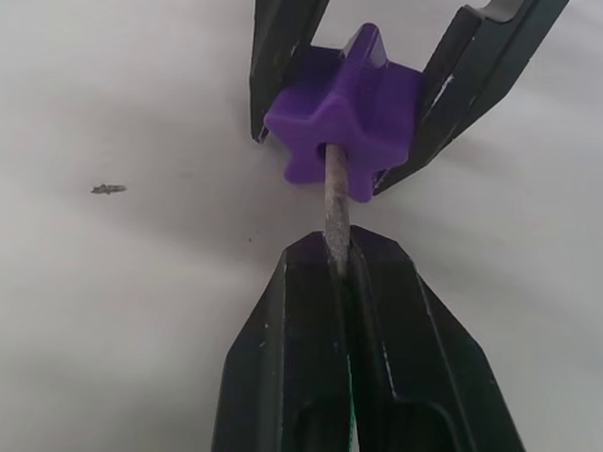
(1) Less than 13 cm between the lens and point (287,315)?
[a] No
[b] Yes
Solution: [b]
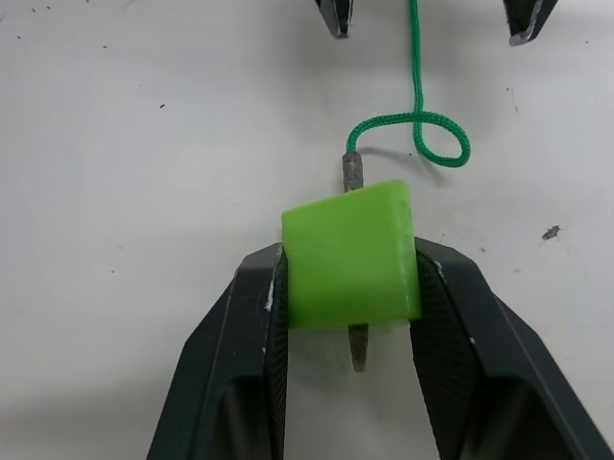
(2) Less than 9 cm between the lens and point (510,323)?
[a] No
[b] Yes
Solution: [b]
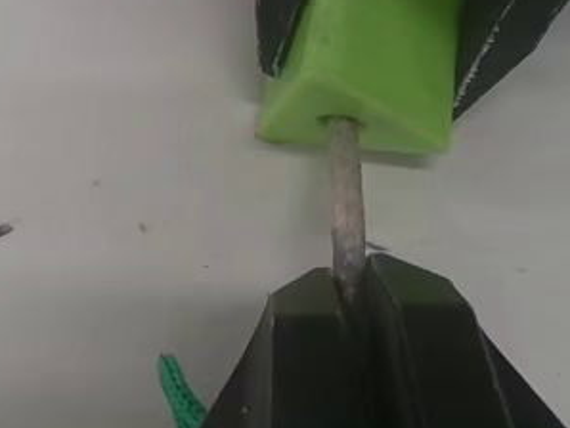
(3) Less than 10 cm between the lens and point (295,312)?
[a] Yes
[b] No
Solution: [a]
